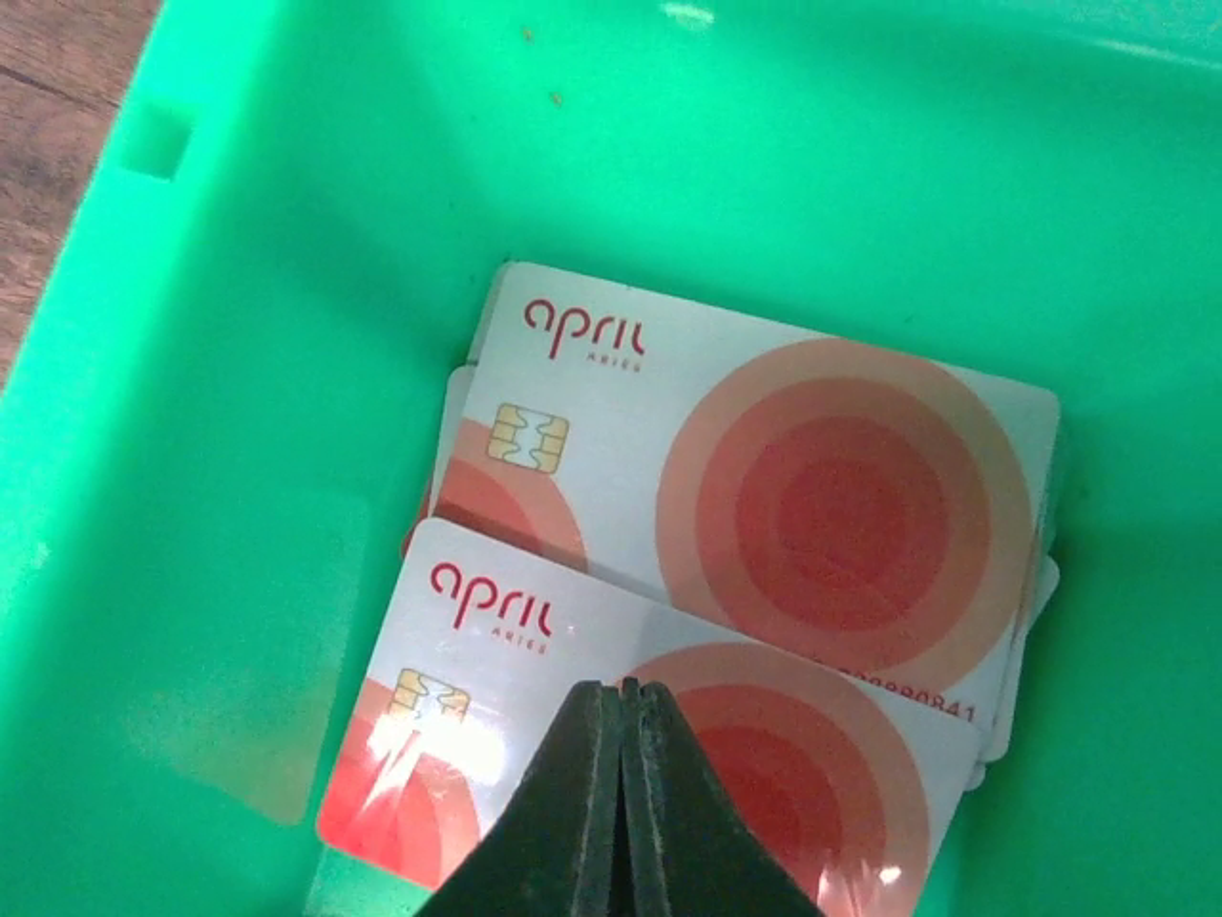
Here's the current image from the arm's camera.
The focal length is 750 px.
How wide must the gripper open to fit around the card located at column 825, row 495? (in millimetres) A rough figure will do. Number only.
Answer: 45
How far away from the viewer does the card located at column 825, row 495 sit? (in millimetres) A rough figure will do. Number only.
Answer: 108
depth of the glossy green plastic bin located at column 978, row 182
(in millimetres) A rough figure will do. Number only.
Answer: 75
Longest visible extent of the card located at column 825, row 495? (in millimetres) A rough figure will do. Number only.
Answer: 85
